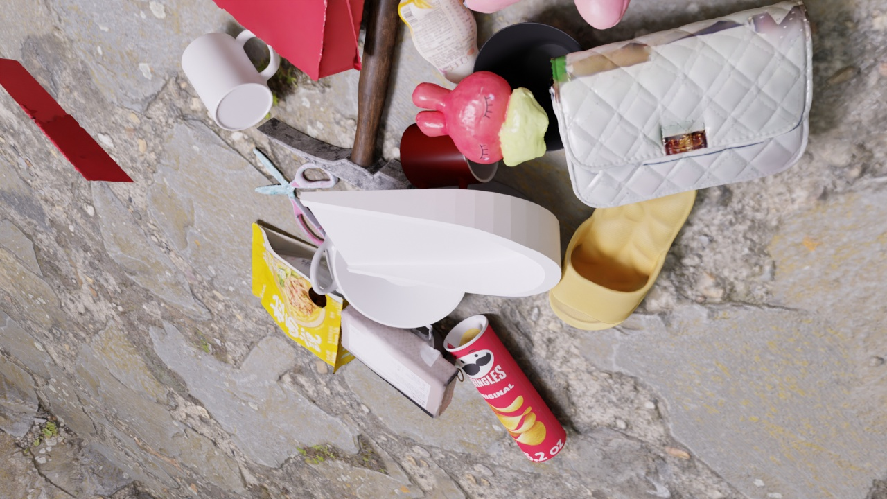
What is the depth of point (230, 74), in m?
0.721
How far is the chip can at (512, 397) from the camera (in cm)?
88.8
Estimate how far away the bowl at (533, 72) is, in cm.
59.9
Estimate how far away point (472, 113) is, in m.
0.574
